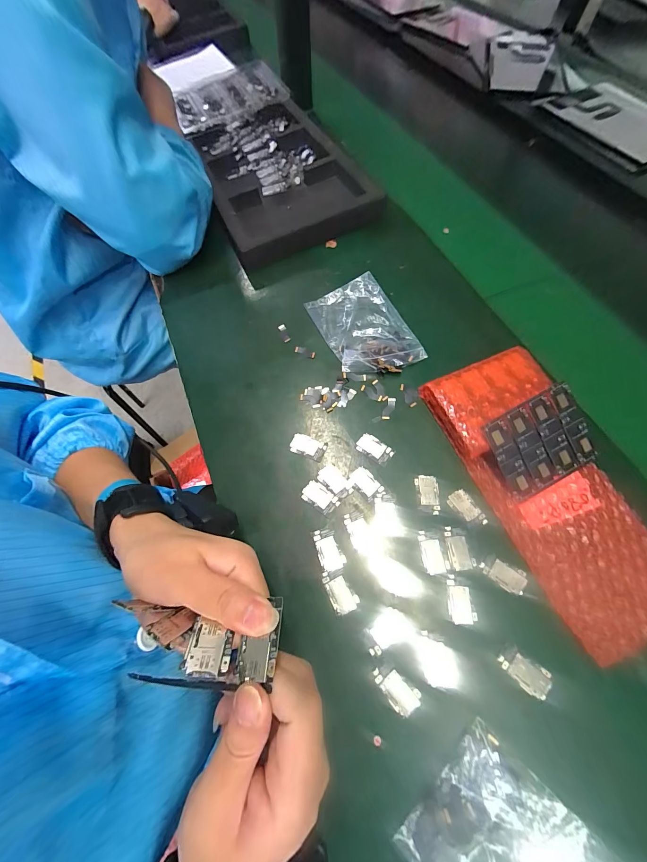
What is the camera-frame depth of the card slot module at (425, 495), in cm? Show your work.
Edges: (425, 475), (434, 514)
True size across the view ≈ 4.0 cm
Apparent size = √((434 - 425)² + (514 - 475)²) = 40 px
Focal length ≈ 310 px
Distance from the camera = focal length × true size / apparent size = 310 × 4.0 / 40 = 31.0 cm
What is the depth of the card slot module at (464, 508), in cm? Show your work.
Edges: (454, 491), (484, 524)
True size across the view ≈ 4.3 cm
Apparent size = √((484 - 454)² + (524 - 491)²) = 45 px
Distance from the camera = focal length × true size / apparent size = 310 × 4.3 / 45 = 29.6 cm
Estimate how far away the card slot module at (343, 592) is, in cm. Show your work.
Edges: (327, 577), (345, 615)
True size across the view ≈ 3.8 cm
Apparent size = √((345 - 327)² + (615 - 577)²) = 42 px
Distance from the camera = focal length × true size / apparent size = 310 × 3.8 / 42 = 28.0 cm
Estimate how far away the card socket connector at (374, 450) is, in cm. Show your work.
Edges: (359, 438), (388, 460)
True size across the view ≈ 3.9 cm
Apparent size = √((388 - 359)² + (460 - 438)²) = 36 px
Distance from the camera = focal length × true size / apparent size = 310 × 3.9 / 36 = 33.6 cm
